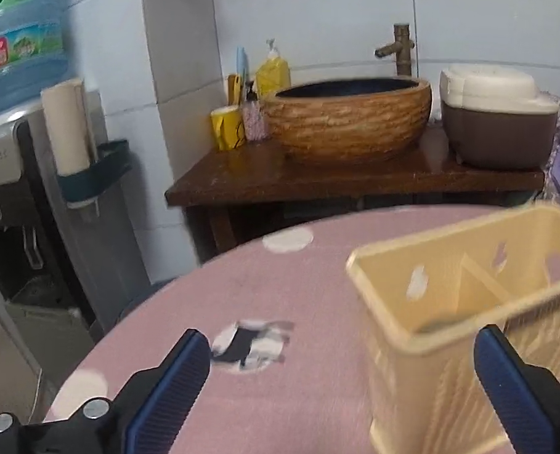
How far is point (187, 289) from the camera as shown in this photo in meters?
0.447

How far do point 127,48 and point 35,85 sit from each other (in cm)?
21.9

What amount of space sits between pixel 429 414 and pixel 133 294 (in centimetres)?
89.5

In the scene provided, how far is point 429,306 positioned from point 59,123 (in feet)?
2.163

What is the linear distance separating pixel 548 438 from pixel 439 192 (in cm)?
69.6

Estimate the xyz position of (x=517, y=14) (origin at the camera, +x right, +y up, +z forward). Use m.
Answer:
(0.660, 0.632, 0.807)

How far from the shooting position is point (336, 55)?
99.8 cm

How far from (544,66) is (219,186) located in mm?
995

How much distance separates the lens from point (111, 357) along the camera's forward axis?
1.174 feet

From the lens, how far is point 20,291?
77.7cm

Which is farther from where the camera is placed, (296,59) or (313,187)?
(296,59)

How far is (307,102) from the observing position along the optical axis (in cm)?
68.0

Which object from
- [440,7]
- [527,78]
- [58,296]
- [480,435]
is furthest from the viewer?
[440,7]

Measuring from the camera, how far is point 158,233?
92.1 centimetres

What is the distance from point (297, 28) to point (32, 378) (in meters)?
1.252

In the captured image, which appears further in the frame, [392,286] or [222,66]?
[222,66]

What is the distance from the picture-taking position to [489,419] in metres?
0.175

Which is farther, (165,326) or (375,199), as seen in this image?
(375,199)

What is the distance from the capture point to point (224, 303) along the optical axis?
413mm

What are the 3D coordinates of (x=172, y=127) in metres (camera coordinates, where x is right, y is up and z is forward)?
(-0.251, 0.225, 0.824)

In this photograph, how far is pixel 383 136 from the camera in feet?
2.266

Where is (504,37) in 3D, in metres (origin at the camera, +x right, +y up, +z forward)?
(0.629, 0.563, 0.851)

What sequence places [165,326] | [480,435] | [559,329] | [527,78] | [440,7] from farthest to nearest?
[440,7]
[527,78]
[165,326]
[480,435]
[559,329]
